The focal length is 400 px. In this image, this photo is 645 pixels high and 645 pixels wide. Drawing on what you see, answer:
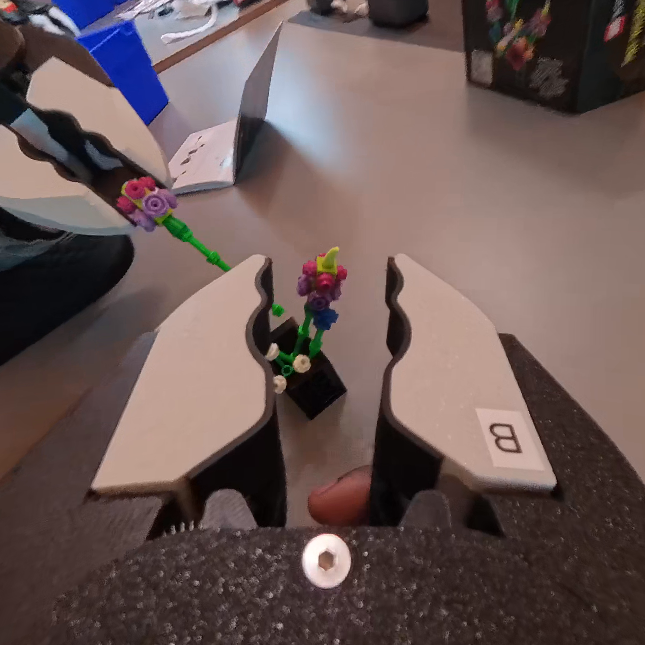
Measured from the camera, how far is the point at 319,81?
43.9 centimetres

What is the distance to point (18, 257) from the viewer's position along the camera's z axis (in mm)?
308

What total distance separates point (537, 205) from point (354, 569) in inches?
9.69

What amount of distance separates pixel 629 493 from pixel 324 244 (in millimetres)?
234

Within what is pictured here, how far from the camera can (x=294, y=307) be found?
0.828 feet

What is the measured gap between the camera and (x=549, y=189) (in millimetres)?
239

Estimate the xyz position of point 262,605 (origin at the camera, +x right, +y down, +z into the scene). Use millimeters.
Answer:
(-7, 32, 50)

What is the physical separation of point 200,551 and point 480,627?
0.034 m

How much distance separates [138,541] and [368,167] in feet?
1.004

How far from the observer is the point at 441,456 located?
0.068m

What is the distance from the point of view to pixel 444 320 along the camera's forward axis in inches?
3.81

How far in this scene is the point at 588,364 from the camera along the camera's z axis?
0.177 metres

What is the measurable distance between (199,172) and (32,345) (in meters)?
0.206

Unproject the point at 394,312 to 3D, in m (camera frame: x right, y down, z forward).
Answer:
(0.019, -0.003, 0.101)

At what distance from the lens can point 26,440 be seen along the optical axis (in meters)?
0.260

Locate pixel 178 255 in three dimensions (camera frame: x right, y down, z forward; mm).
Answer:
(-116, -57, 324)

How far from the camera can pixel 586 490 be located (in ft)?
0.209

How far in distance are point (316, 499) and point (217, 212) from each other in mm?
256
